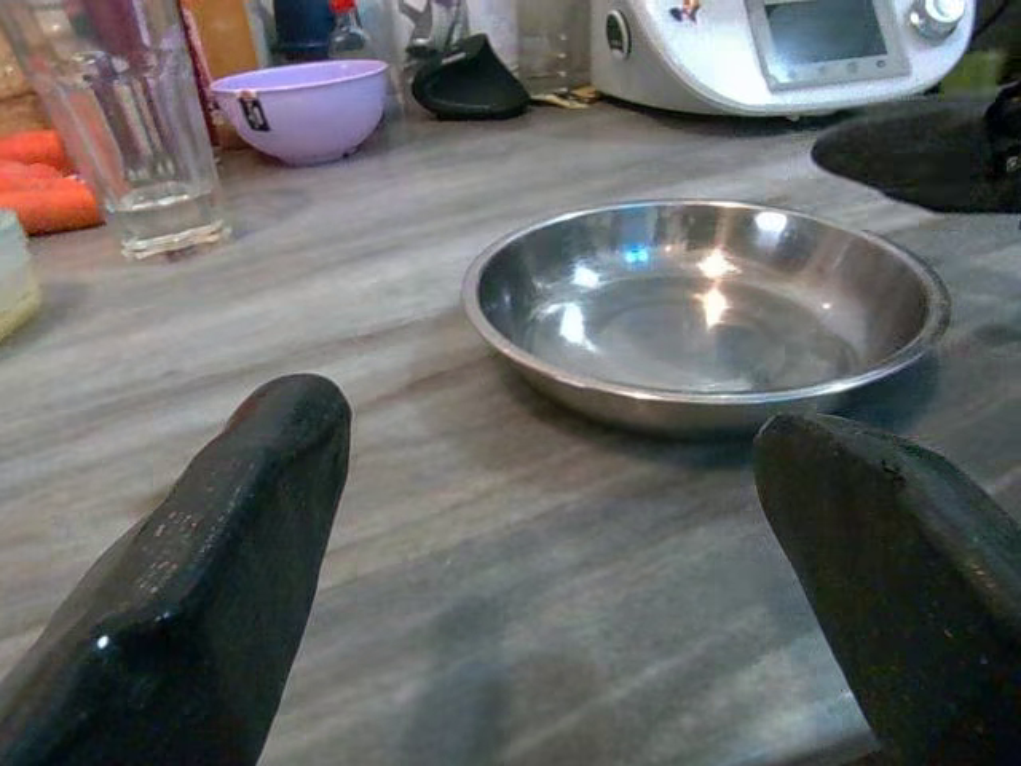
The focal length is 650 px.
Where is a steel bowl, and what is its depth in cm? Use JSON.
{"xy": [664, 318], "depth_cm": 24.7}
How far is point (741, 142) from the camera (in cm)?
45.9
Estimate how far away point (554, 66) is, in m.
0.63
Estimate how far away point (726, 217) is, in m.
0.26
